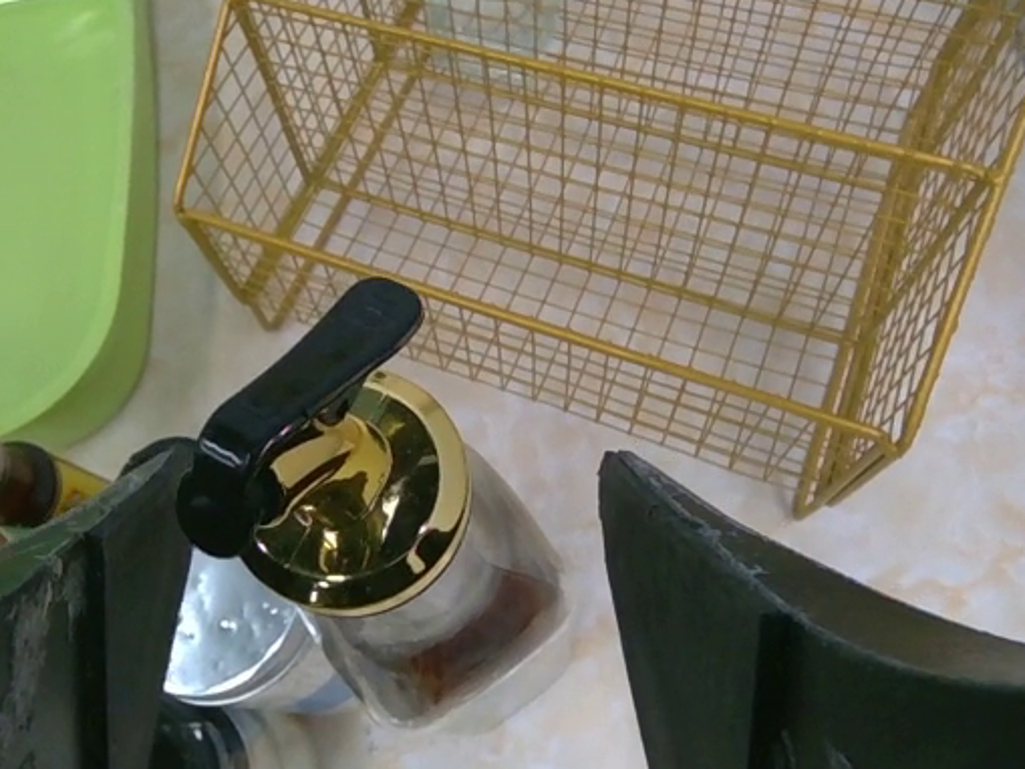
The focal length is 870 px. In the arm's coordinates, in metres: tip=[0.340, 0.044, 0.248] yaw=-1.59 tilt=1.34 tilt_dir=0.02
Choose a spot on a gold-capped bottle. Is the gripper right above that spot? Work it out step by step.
Gold-capped bottle: at (339, 490)
Going straight down, the gripper lands at: (396, 470)
Offset right in the picture ≈ -0.002 m
Offset up in the picture ≈ -0.014 m
Picture right, in the arm's axes = (cos(yaw), sin(yaw)) = (cos(-1.59), sin(-1.59)) = (-0.019, -1.000)
Picture up, in the arm's axes = (-sin(yaw), cos(yaw)) = (1.000, -0.019)
Move = offset right × picture right + offset up × picture up = -0.002 × (-0.019, -1.000) + (-0.014) × (1.000, -0.019) = (-0.014, 0.002) m
Target = tip + move = (0.340, 0.044) + (-0.014, 0.002) = (0.326, 0.046) m
Distance to move = √((-0.014)² + 0.002²) = 0.014 m
Lined up (within 0.02 m)? 0.014 < 0.02, so yes
